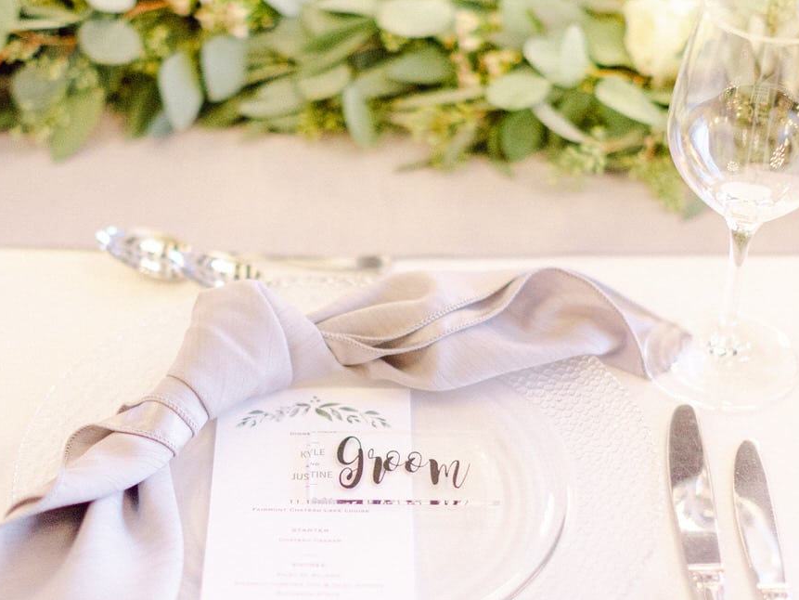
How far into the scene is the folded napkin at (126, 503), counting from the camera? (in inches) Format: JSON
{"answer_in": 32.0}
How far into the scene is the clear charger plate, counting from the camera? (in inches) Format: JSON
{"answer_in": 31.6}
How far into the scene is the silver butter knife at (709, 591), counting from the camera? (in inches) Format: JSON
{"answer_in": 31.3}
